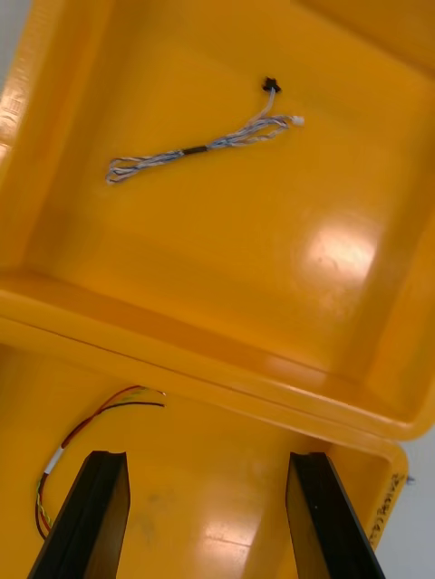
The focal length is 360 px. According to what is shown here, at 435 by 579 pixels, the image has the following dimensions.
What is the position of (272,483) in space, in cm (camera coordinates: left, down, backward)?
(-5.6, 17.4, -31.8)

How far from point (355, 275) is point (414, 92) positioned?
6.37 inches

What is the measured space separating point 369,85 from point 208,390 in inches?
10.80

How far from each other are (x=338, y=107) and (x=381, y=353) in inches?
8.29

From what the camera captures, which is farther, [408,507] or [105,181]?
[408,507]

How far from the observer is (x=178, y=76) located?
0.265 m

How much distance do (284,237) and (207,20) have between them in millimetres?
173

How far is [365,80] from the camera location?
0.290m

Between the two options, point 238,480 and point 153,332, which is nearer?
point 153,332

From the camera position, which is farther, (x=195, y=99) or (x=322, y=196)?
(x=322, y=196)

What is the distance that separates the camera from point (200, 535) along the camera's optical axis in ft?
1.021

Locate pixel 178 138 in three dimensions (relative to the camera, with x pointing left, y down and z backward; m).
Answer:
(0.023, -0.114, -0.270)

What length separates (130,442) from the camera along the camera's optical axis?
291 millimetres

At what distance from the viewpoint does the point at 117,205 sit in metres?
0.269

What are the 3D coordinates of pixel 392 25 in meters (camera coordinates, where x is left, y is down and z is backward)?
(-0.141, -0.204, -0.273)

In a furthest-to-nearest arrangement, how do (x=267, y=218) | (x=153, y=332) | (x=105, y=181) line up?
1. (x=267, y=218)
2. (x=105, y=181)
3. (x=153, y=332)

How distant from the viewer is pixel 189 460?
0.990 ft

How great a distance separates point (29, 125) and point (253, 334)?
0.214 m

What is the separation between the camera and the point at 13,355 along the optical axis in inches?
10.57

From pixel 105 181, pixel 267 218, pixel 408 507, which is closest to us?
pixel 105 181

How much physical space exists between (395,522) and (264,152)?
1.221 ft

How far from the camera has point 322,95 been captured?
28.5 centimetres

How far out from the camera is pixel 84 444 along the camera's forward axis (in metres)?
0.285
